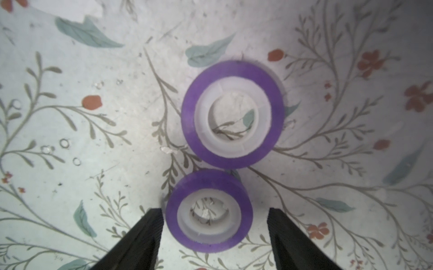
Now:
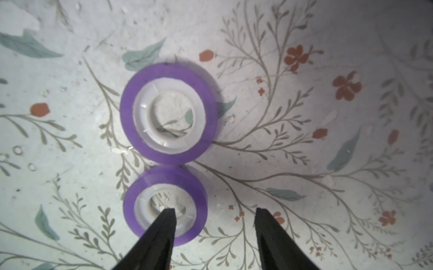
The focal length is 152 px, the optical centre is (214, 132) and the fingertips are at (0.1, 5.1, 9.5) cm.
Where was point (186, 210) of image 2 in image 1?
[229, 216]
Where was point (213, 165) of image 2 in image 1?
[265, 171]
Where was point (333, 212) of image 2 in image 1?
[381, 226]
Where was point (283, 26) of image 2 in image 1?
[362, 28]
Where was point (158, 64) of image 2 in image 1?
[229, 61]
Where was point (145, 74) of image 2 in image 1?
[213, 72]
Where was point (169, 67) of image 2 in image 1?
[239, 66]
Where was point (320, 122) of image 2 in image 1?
[383, 133]
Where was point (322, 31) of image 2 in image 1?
[403, 36]
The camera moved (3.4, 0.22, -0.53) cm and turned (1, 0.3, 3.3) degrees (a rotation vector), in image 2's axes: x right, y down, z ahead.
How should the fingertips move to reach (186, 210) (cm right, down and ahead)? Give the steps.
Same point in image 1: (229, 216)
Lens distortion: small
Corrected for the turn = (229, 216) rotated by (-1, -0.3, -3.3) degrees = (233, 218)
Disparity in x = 233 - 186 = 47 px
Pixels from centre = 233 - 214 = 19 px
Depth = (focal length * move right - pixels from centre * move ahead) / disparity = (152 * 3.4 - 19 * (-0.53)) / 47 = (516.8 - (-10.07)) / 47 = 526.87 / 47 = 11.2 cm
Right of the camera: about -2.1 cm
Down from the camera: about 5.4 cm
Offset = (right, down, depth) - fingertips = (-2.1, 5.4, 11.2) - (0.1, 5.1, 9.5) = (-2.2, 0.3, 1.7) cm
Between the fingers? maybe
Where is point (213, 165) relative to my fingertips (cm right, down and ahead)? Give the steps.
Same point in image 1: (265, 171)
Lens distortion: small
Corrected for the turn = (265, 171) rotated by (-1, -0.3, -3.3) degrees = (267, 171)
Disparity in x = 267 - 213 = 54 px
Pixels from centre = 267 - 214 = 53 px
Depth = (focal length * move right - pixels from centre * move ahead) / disparity = (152 * 3.4 - 53 * (-0.53)) / 54 = (516.8 - (-28.09)) / 54 = 544.89 / 54 = 10.1 cm
Right of the camera = (x - centre x) * depth / focal length = (213 - 214) * 10.1 / 152 = -0.1 cm
Down from the camera = (y - centre y) * depth / focal length = (165 - 132) * 10.1 / 152 = 2.2 cm
Offset = (right, down, depth) - fingertips = (-0.1, 2.2, 10.1) - (0.1, 5.1, 9.5) = (-0.2, -2.9, 0.6) cm
Between the fingers? no
